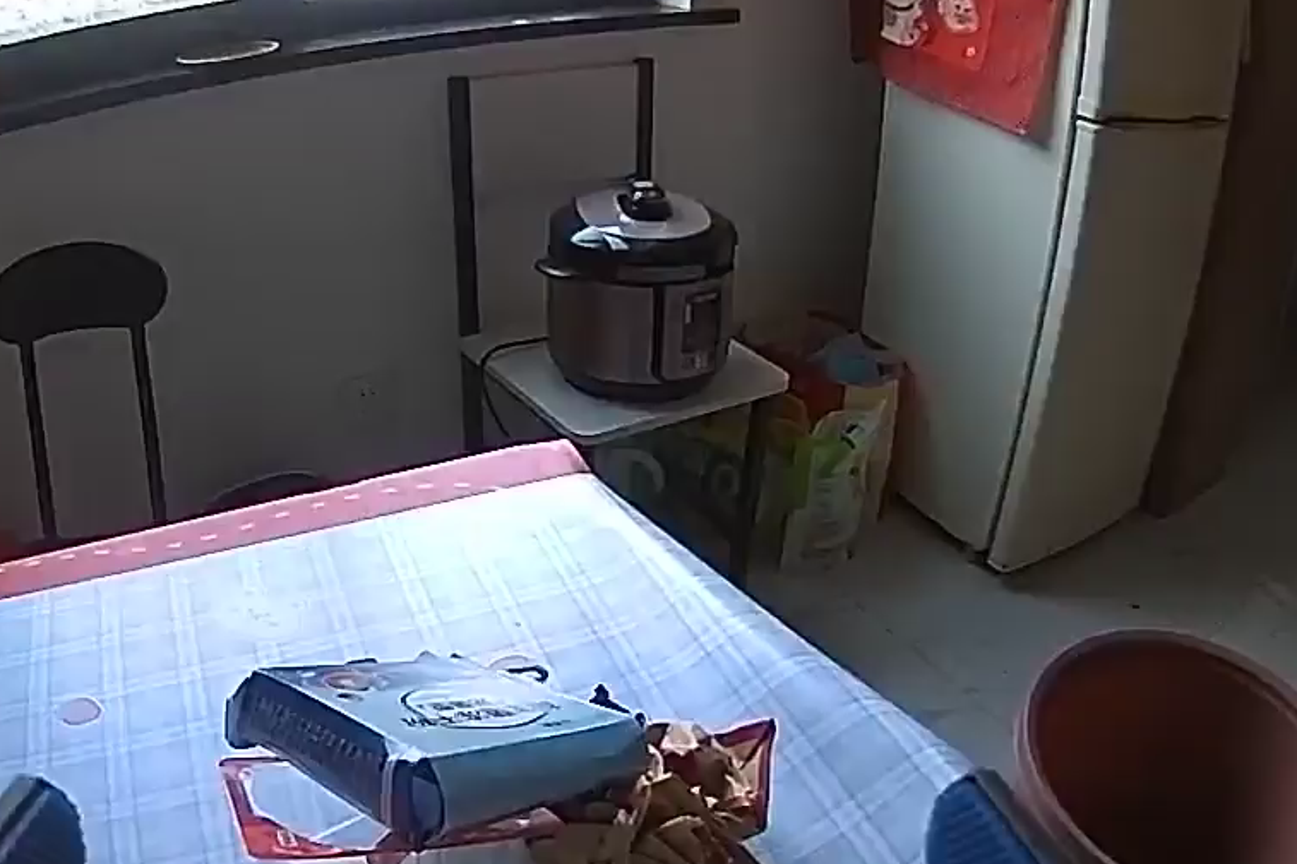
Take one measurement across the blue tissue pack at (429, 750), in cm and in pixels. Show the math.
Physical size ≈ 14.9 cm
Edges: (288, 761), (643, 734)
Apparent size = √((643 − 288)² + (761 − 734)²) = 356 px
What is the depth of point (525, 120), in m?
1.618
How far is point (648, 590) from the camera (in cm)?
69.3
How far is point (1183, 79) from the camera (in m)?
1.386
